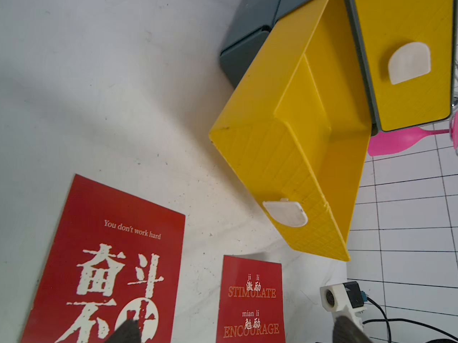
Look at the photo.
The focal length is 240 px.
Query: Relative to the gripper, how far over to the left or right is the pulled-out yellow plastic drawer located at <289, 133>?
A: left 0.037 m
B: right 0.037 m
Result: B
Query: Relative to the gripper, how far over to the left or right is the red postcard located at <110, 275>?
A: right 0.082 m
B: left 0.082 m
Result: B
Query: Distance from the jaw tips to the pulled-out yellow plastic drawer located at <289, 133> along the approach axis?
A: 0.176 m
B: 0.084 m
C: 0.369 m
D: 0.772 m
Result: B
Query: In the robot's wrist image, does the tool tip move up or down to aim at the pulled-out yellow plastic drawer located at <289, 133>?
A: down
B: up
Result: B
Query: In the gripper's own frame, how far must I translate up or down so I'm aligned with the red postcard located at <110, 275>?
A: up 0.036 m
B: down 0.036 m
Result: B
